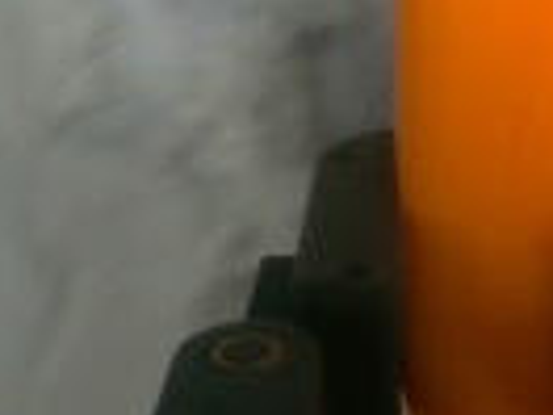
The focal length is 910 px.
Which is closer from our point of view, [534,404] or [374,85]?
[534,404]

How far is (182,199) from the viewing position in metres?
0.149

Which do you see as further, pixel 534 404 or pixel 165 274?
pixel 165 274

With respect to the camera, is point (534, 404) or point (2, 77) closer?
point (534, 404)

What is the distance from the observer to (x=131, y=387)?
154 millimetres

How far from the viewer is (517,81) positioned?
81 mm

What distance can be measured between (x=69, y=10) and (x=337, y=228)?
2.97 inches

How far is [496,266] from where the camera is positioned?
0.086m

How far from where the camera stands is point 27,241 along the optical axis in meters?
0.149

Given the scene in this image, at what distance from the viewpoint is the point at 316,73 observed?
0.146m

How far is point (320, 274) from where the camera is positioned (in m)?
0.078

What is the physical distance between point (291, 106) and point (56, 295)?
4.8 cm

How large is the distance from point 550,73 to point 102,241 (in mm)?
88

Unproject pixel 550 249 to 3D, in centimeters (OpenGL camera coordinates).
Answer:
(2.6, -0.4, -8.5)

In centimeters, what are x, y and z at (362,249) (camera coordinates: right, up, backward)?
(0.8, -0.4, -8.2)

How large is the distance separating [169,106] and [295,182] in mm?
23

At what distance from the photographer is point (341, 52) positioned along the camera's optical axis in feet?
0.475

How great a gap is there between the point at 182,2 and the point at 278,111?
23 mm

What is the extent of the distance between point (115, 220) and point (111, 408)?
3.1 cm

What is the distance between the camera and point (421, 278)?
0.293 feet

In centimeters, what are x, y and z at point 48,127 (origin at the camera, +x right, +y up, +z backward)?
(-3.4, 1.2, -14.6)
